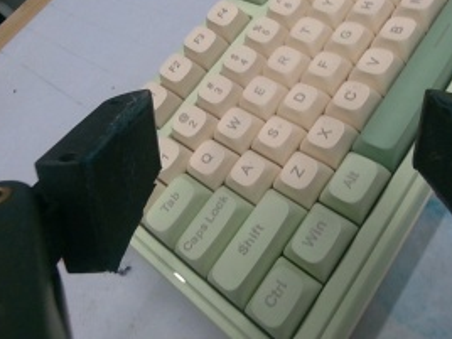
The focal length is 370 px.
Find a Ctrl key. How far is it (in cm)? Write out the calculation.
Location: (287, 292)
Edge pixels: (260, 285), (303, 314)
Size in the image = √((303 − 260)² + (314 − 285)²) = 52 px
Physical size ≈ 1.7 cm
Distance = focal length × physical size ÷ size in the image = 370 × 1.7 ÷ 52 = 12.1 cm
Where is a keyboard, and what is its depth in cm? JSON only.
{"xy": [363, 19], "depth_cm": 16.6}
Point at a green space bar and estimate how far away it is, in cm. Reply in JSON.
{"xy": [383, 142], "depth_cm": 13.4}
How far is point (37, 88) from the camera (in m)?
0.283
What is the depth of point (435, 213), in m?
0.143
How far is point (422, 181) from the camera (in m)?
0.132
